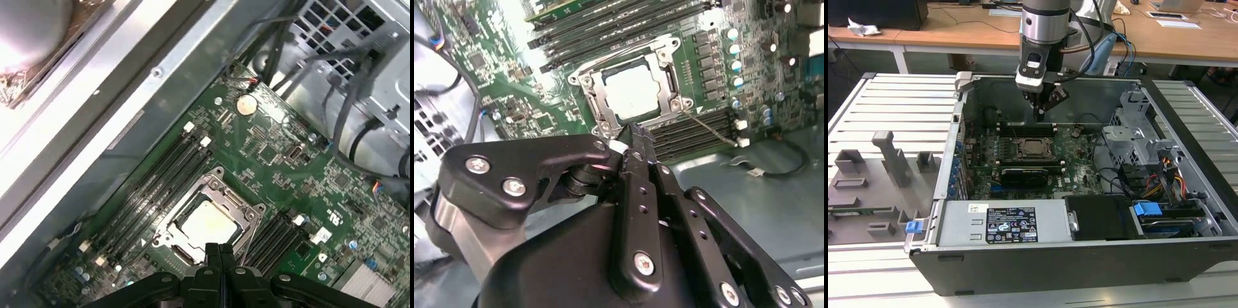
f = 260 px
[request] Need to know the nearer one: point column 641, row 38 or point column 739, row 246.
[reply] Point column 739, row 246
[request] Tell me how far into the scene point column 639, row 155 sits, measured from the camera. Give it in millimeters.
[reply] Around 125 mm
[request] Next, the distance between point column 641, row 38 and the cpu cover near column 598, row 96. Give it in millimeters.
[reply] Around 61 mm
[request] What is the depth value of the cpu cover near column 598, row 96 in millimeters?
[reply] Around 232 mm
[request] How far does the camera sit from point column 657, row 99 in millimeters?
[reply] Around 232 mm
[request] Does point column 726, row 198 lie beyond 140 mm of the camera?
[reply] Yes
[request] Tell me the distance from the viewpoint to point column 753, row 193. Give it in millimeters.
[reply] Around 212 mm
